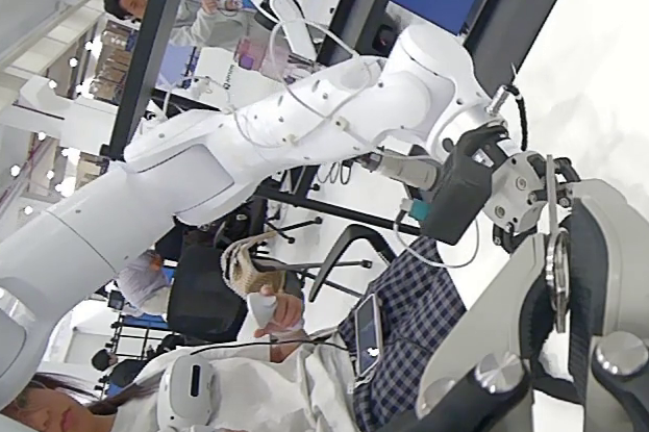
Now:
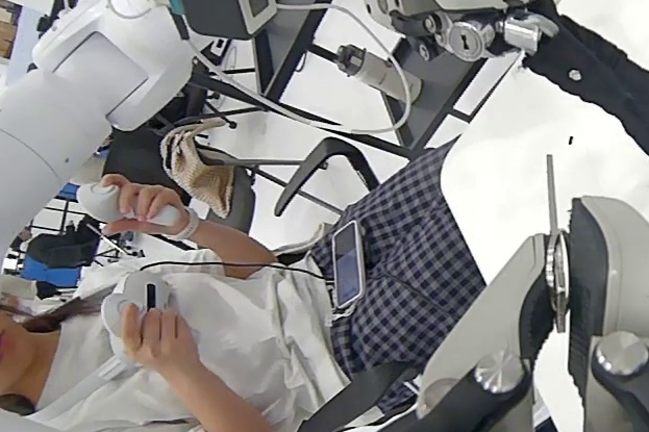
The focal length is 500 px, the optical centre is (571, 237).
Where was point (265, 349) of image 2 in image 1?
[293, 420]
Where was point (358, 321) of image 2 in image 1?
[376, 385]
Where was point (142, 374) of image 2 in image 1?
out of view
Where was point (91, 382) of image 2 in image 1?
out of view
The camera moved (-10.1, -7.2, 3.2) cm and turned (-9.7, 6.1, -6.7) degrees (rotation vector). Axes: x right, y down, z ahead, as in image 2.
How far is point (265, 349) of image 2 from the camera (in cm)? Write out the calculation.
In image 1: (293, 420)
Lens distortion: small
Corrected for the turn = (293, 420) rotated by (9.7, -6.1, 6.7) degrees = (217, 301)
Disparity in x = 217 - 265 = -48 px
Pixels from centre = 217 - 571 = -354 px
Depth = (focal length * move right - pixels from centre * move ahead) / disparity = (500 * (-10.1) - (-354) * 3.2) / (-48) = (-5050 - (-1132.8)) / (-48) = -3917.2 / (-48) = 81.6 cm
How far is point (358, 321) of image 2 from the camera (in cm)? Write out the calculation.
In image 1: (376, 385)
Lens distortion: small
Corrected for the turn = (376, 385) rotated by (9.7, -6.1, 6.7) degrees = (308, 275)
Disparity in x = 308 - 358 = -50 px
Pixels from centre = 308 - 571 = -263 px
Depth = (focal length * move right - pixels from centre * move ahead) / disparity = (500 * (-10.1) - (-263) * 3.2) / (-50) = (-5050 - (-841.6)) / (-50) = -4208.4 / (-50) = 84.2 cm
